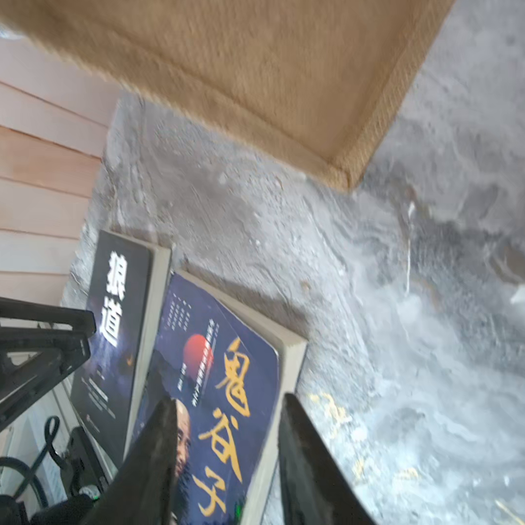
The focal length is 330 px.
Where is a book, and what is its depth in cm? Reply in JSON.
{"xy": [132, 264], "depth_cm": 36.3}
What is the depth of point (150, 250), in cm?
34.4
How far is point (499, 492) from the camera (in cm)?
15.0
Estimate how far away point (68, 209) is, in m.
0.533
